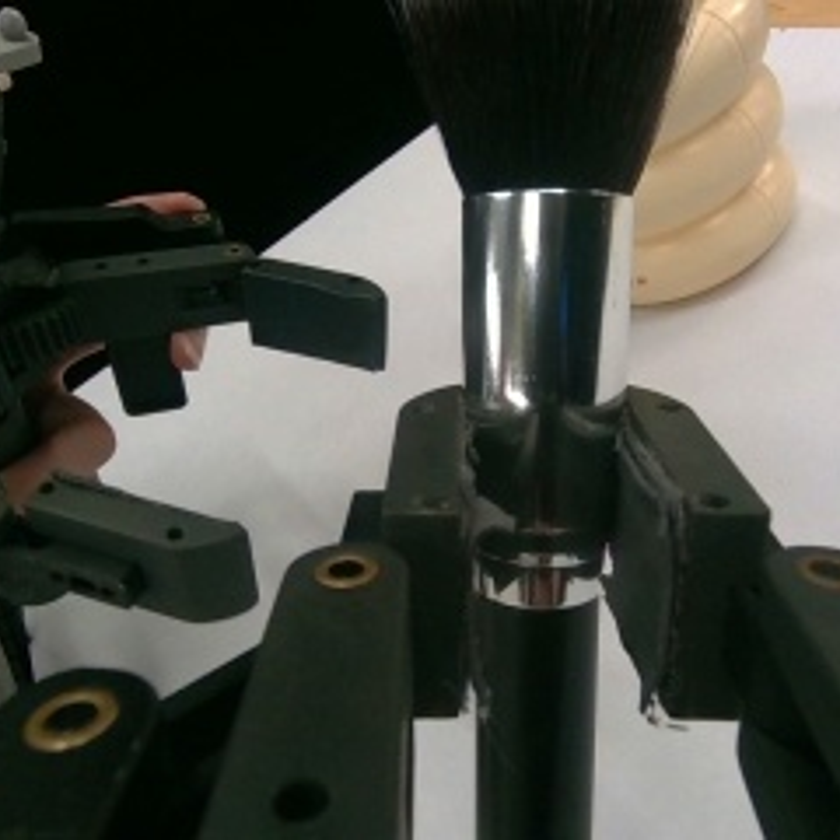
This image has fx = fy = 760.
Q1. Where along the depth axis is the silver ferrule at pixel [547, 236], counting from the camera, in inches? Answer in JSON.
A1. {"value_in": 3.3}

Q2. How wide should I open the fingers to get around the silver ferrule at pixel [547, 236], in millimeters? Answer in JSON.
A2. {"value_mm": 19}

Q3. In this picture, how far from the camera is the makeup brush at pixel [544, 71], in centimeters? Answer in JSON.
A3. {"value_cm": 7.6}

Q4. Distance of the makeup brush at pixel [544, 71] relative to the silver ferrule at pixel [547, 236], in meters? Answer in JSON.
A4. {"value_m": 0.016}

